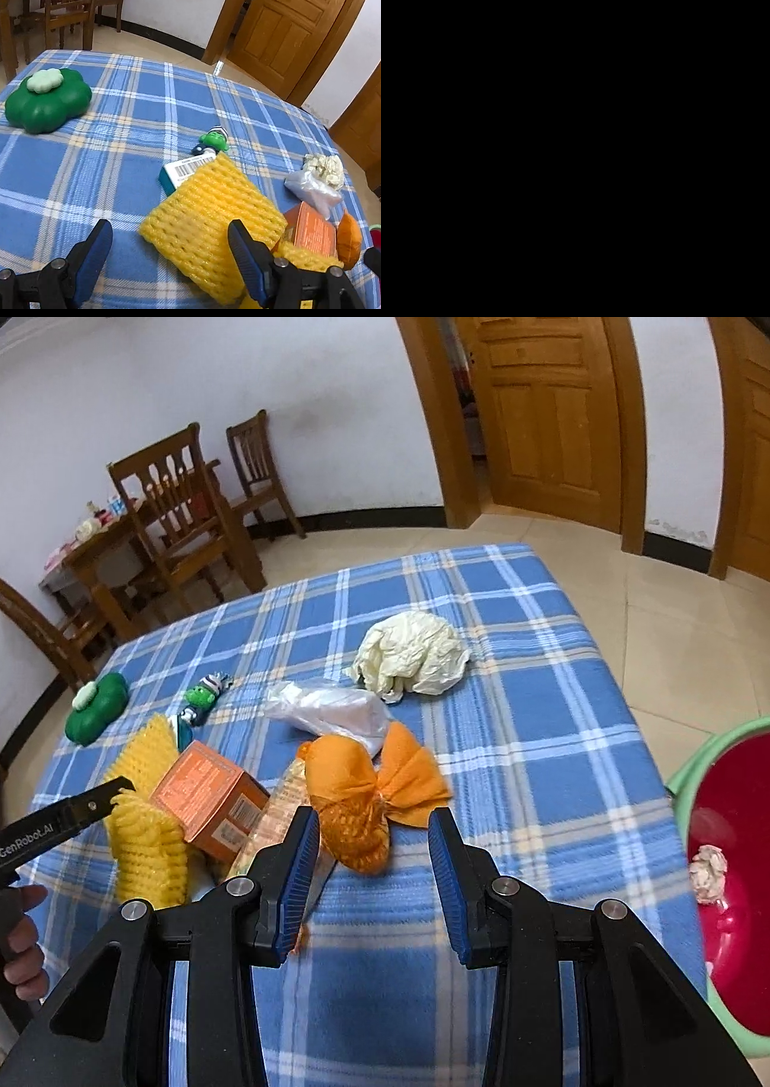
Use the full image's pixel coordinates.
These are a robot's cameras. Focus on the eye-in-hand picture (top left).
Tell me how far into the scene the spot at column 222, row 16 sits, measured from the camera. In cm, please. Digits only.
142.0
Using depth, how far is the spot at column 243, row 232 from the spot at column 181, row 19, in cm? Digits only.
196.4
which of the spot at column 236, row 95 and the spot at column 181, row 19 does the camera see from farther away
spot at column 181, row 19
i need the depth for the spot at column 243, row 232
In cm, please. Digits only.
9.8
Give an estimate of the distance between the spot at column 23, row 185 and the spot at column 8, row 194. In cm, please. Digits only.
1.5
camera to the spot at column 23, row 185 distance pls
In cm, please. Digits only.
11.6
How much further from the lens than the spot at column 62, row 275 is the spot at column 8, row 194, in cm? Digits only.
4.9
